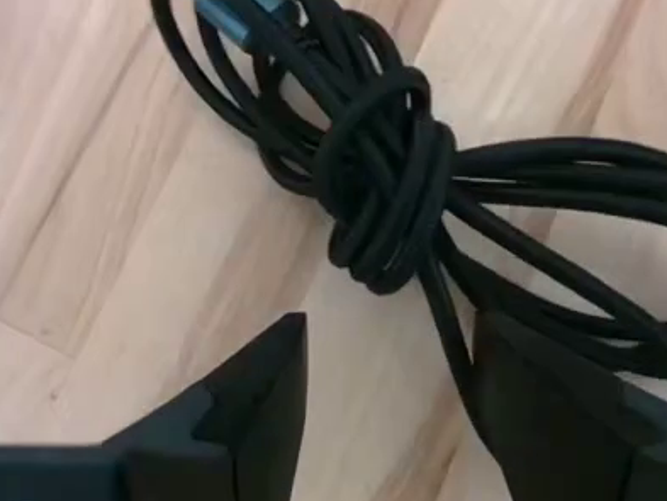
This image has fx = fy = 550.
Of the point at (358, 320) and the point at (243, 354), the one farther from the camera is the point at (358, 320).
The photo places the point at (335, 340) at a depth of 131 millimeters.
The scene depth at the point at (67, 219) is 143 millimeters.
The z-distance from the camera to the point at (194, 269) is 138 millimeters.
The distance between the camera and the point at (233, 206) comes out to 139 millimeters.
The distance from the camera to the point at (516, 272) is 126 millimeters.
